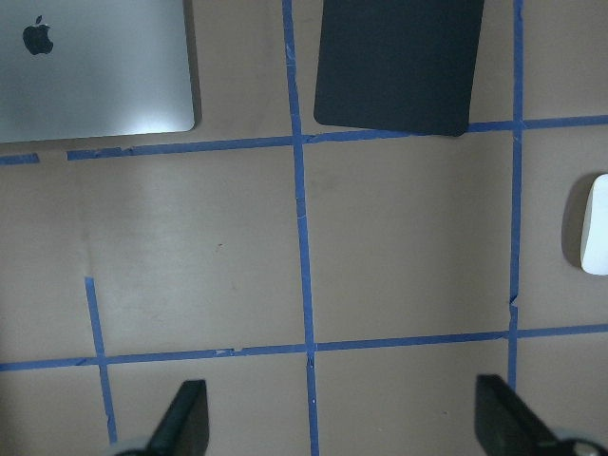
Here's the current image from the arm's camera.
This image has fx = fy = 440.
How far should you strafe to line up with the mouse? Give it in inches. 11.9 inches to the right or so.
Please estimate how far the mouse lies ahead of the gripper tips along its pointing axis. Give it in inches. 12.6 inches along the approach axis.
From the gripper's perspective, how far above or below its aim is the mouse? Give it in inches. I'd say 0.5 inches up.
